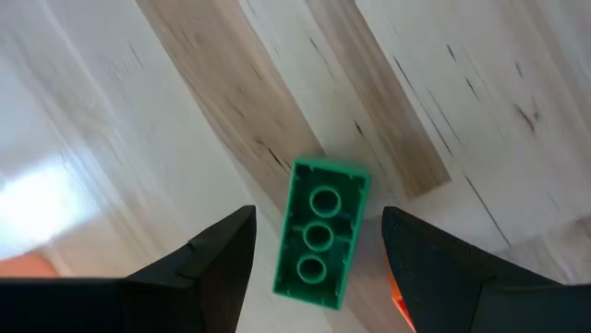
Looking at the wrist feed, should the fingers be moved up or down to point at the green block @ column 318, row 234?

down

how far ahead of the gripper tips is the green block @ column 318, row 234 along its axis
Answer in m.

0.015m

